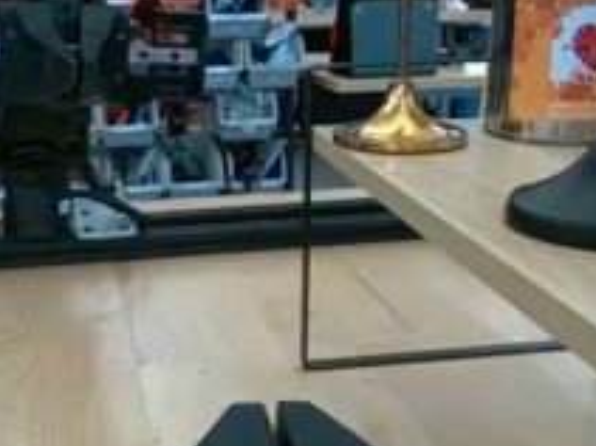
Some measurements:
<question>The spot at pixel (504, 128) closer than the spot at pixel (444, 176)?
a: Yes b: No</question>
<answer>b</answer>
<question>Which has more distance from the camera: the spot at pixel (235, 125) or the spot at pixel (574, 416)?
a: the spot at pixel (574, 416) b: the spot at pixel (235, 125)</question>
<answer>b</answer>
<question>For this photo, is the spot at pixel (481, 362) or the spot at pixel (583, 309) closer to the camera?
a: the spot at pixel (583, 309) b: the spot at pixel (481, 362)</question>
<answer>a</answer>
